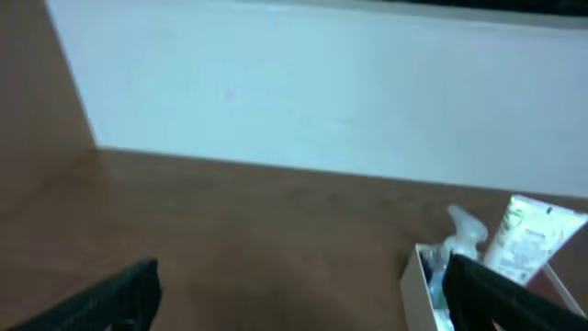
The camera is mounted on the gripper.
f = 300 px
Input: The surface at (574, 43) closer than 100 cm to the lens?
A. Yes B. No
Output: A
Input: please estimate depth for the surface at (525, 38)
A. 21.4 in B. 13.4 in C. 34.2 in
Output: A
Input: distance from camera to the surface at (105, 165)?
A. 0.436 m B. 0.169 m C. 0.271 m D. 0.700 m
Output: D
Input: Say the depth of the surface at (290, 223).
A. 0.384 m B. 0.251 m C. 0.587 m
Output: C
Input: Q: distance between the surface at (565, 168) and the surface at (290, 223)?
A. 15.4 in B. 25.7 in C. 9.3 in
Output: B
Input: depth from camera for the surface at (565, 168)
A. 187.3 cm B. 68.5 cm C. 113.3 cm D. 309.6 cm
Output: B
